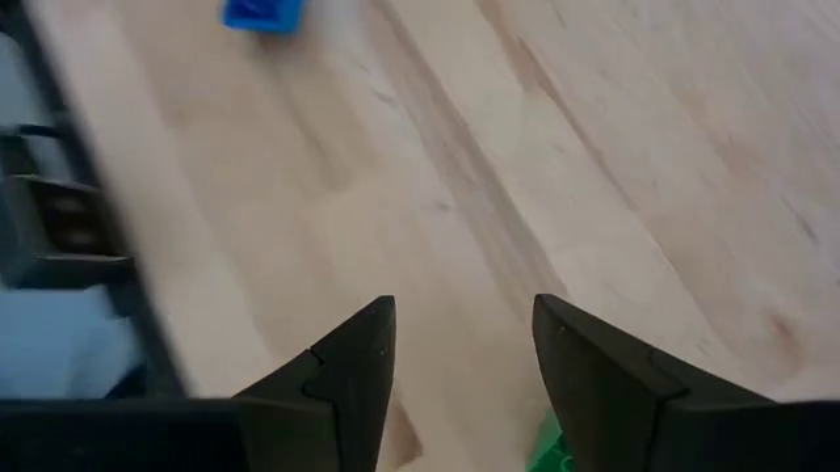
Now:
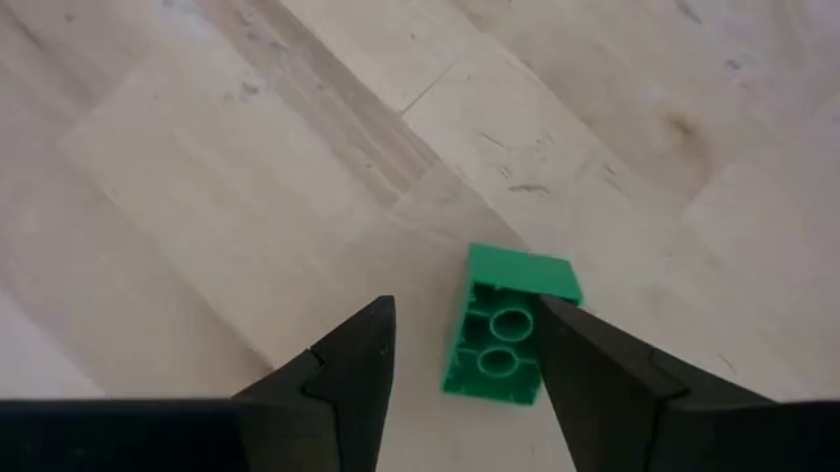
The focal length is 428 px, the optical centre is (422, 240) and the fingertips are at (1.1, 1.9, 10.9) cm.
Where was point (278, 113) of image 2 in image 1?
[459, 229]
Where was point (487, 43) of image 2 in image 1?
[630, 218]
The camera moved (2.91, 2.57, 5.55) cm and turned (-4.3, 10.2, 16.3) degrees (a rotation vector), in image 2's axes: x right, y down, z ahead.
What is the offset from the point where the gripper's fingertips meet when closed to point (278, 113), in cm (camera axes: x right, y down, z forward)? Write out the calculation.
Same point in image 1: (459, 229)
Lens distortion: small
Without the rotation = (459, 229) rotated by (4.3, -10.2, -16.3) degrees = (374, 198)
Parallax in x = 374 - 278 = 96 px
Pixels from centre = 374 - 422 = -48 px
Depth = (focal length * move right - pixels from centre * move ahead) / parallax = (428 * 2.91 - (-48) * 5.55) / 96 = (1245.48 - (-266.4)) / 96 = 1511.88 / 96 = 15.7 cm
Right of the camera = (x - centre x) * depth / focal length = (278 - 422) * 15.7 / 428 = -5.3 cm
Down from the camera = (y - centre y) * depth / focal length = (113 - 240) * 15.7 / 428 = -4.7 cm
Offset = (right, down, depth) - fingertips = (-5.3, -4.7, 15.7) - (1.1, 1.9, 10.9) = (-6.4, -6.6, 4.8) cm
If I closed now, would that point be between the fingertips? no
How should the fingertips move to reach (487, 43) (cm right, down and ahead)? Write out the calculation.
Same point in image 1: (630, 218)
Lens distortion: small
Without the rotation = (630, 218) rotated by (4.3, -10.2, -16.3) degrees = (527, 144)
Parallax in y = 144 - 43 = 101 px
Pixels from centre = 144 - 240 = -96 px
Depth = (focal length * move down - pixels from centre * move ahead) / parallax = (428 * 2.57 - (-96) * 5.55) / 101 = (1099.96 - (-532.8)) / 101 = 1632.76 / 101 = 16.2 cm
Right of the camera = (x - centre x) * depth / focal length = (487 - 422) * 16.2 / 428 = 2.5 cm
Down from the camera = (y - centre y) * depth / focal length = (43 - 240) * 16.2 / 428 = -7.5 cm
Offset = (right, down, depth) - fingertips = (2.5, -7.5, 16.2) - (1.1, 1.9, 10.9) = (1.4, -9.4, 5.3) cm
If I closed now, would that point be between the fingertips? no
